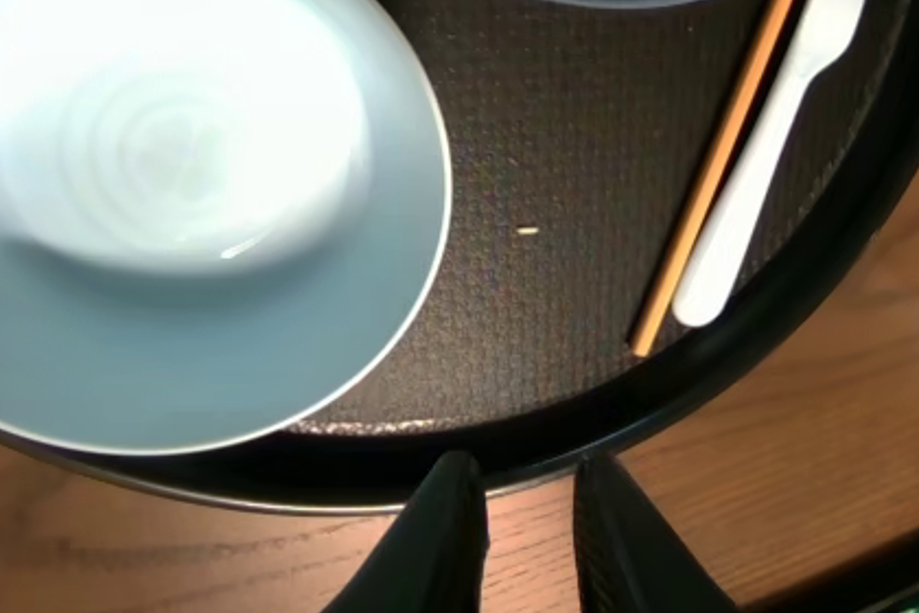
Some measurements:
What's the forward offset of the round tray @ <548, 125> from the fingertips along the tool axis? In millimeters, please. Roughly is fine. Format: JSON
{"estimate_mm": 141}

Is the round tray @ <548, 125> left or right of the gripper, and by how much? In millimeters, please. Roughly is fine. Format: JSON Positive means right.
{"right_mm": 6}

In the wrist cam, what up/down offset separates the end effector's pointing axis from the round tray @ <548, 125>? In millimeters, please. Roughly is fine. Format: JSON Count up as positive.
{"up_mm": 6}

